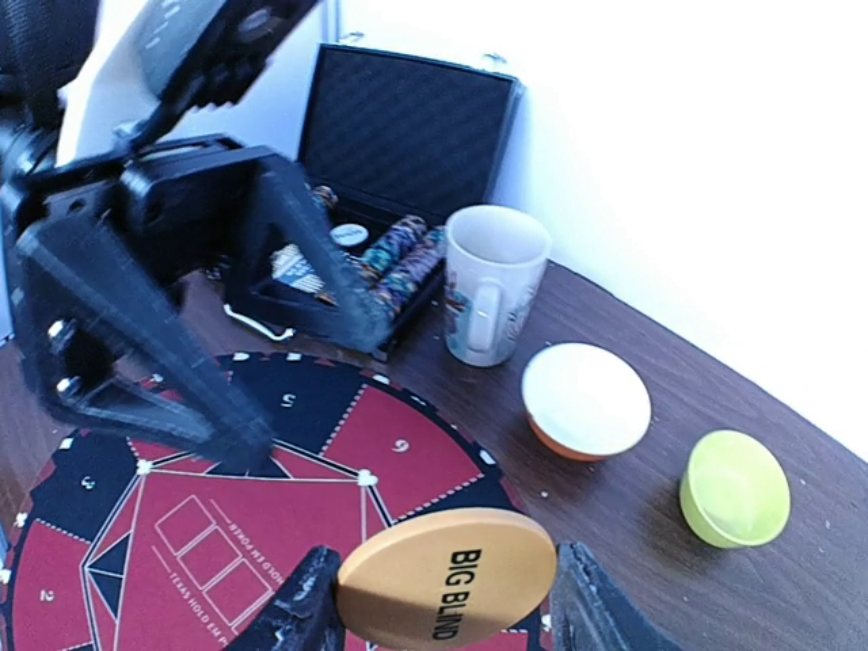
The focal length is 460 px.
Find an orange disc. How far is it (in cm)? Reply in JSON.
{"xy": [444, 579], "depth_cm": 8.1}
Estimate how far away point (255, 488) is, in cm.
34.8
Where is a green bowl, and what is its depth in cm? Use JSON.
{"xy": [734, 484], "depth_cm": 36.1}
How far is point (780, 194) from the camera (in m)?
0.369
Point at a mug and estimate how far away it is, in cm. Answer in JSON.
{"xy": [510, 274], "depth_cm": 36.9}
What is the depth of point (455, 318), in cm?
43.2
